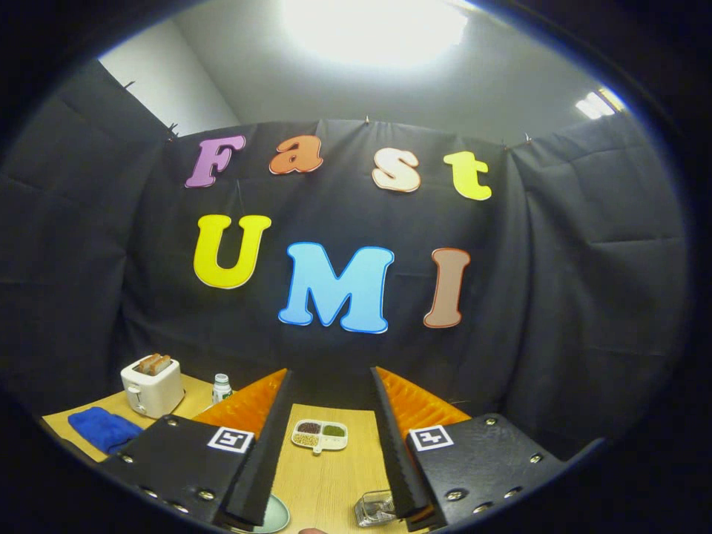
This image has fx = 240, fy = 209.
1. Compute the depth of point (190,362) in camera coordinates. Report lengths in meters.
About 0.723 meters
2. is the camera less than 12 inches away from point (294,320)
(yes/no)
No
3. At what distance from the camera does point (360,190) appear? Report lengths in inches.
About 32.5 inches
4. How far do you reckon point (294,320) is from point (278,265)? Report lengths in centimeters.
About 21.8 centimeters
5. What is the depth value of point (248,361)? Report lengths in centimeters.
About 72.4 centimeters
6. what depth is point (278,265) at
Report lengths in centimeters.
About 78.3 centimeters
